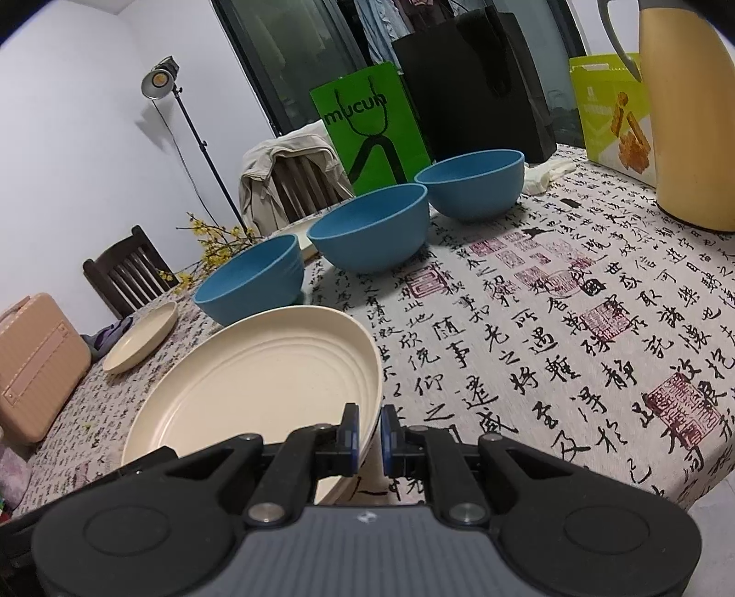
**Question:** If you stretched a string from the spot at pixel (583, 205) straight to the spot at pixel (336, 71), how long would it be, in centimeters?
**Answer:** Somewhere around 204.2 cm.

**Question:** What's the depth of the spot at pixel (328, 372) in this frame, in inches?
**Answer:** Approximately 8.5 in.

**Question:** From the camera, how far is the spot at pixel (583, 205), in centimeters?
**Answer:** That's 35.8 cm.

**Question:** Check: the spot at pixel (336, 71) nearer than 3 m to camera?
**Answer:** Yes

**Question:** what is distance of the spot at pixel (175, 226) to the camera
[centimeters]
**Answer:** It's 153.5 cm away.

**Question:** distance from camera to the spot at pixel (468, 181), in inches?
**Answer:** Roughly 13.7 in from the viewpoint.

